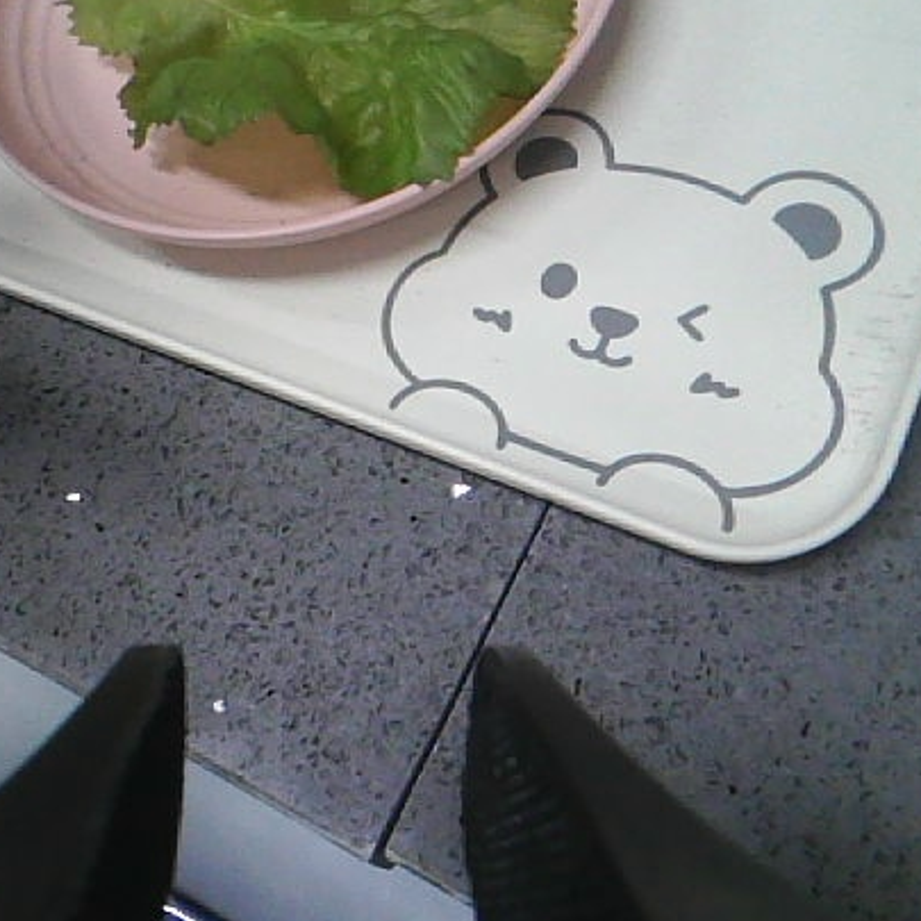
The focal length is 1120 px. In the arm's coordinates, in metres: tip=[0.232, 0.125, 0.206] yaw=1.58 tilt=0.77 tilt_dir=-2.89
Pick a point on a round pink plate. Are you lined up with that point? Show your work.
Round pink plate: pixel (42, 92)
Spot straight below the gripper: (459, 805)
Error right in the image ≈ -0.120 m
Error up in the image ≈ 0.208 m
Image right, in the arm's axes = (cos(yaw), sin(yaw)) = (cos(1.58), sin(1.58)) = (-0.009, 1.000)
Image up, in the arm's axes = (-sin(yaw), cos(yaw)) = (-1.000, -0.009)
Move = error right × image right + error up × image up = -0.120 × (-0.009, 1.000) + 0.208 × (-1.000, -0.009) = (-0.207, -0.122) m
New position = tip + move = (0.232, 0.125) + (-0.207, -0.122) = (0.025, 0.003) m
Distance to move = √((-0.207)² + (-0.122)²) = 0.240 m
Lined up (within 0.02 m)? 0.240 ≥ 0.02, so no
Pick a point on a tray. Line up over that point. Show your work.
Tray: pixel (667, 324)
Spot straight below the gripper: (459, 805)
Error right in the image ≈ 0.055 m
Error up in the image ≈ 0.114 m
Image right, in the arm's axes = (cos(yaw), sin(yaw)) = (cos(1.58), sin(1.58)) = (-0.009, 1.000)
Image up, in the arm's axes = (-sin(yaw), cos(yaw)) = (-1.000, -0.009)
Move = error right × image right + error up × image up = 0.055 × (-0.009, 1.000) + 0.114 × (-1.000, -0.009) = (-0.114, 0.054) m
New position = tip + move = (0.232, 0.125) + (-0.114, 0.054) = (0.118, 0.179) m
Distance to move = √((-0.114)² + 0.054²) = 0.126 m
Already lined up (within 0.02 m)? 0.126 ≥ 0.02, so no
